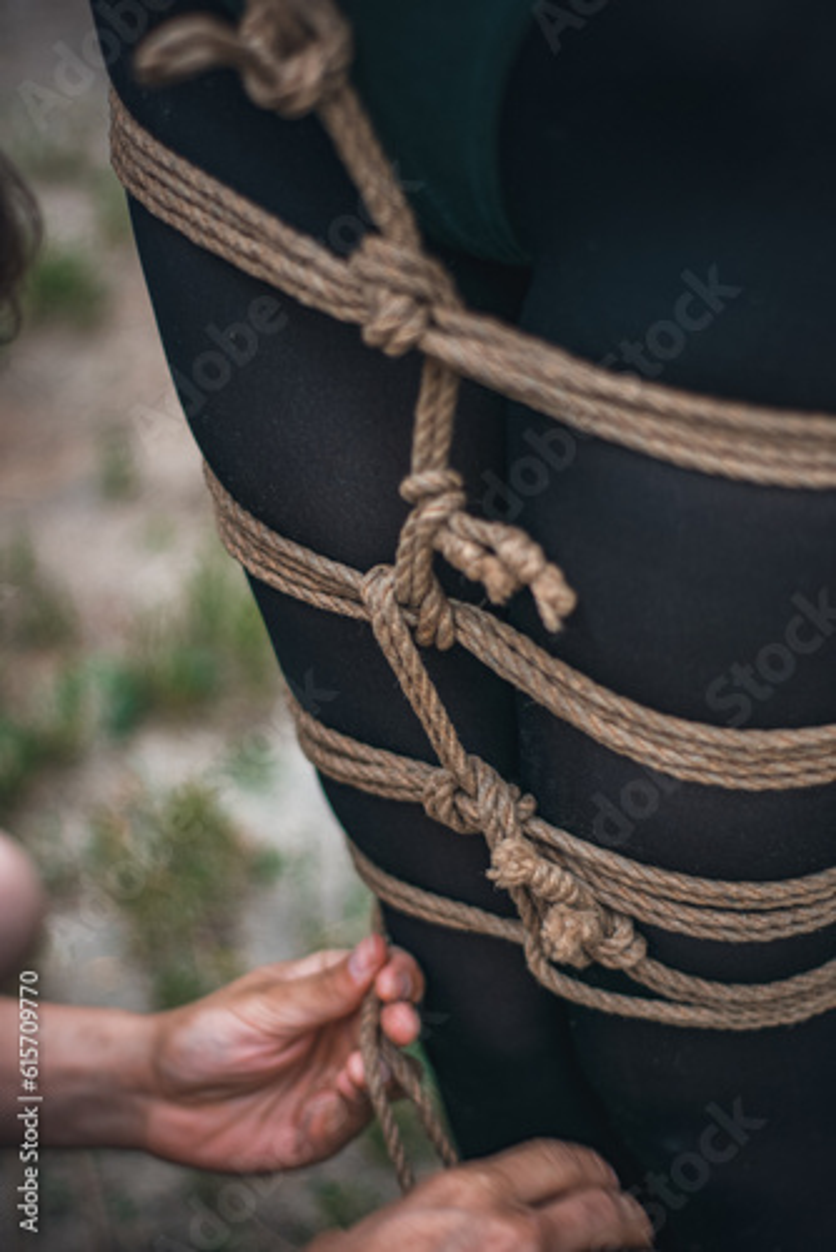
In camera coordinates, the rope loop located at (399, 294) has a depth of 84.8 centimeters.
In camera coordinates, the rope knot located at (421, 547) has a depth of 89.7 centimeters.
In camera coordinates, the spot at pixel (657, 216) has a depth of 84.6 centimeters.
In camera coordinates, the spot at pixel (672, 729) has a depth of 91.4 centimeters.
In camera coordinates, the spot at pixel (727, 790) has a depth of 93.0 centimeters.
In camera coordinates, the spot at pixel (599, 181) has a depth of 84.5 centimeters.
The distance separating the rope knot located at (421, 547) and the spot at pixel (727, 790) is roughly 16.7 centimeters.
